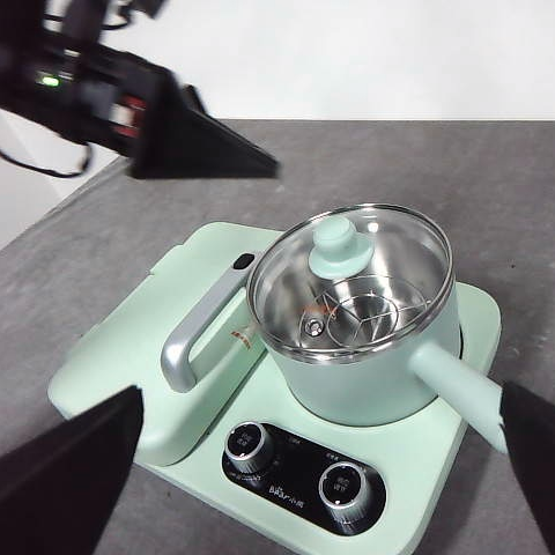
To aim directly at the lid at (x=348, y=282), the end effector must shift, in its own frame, down.
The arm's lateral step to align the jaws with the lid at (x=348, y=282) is 2.0 centimeters to the right.
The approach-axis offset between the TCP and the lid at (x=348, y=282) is 25.8 centimeters.
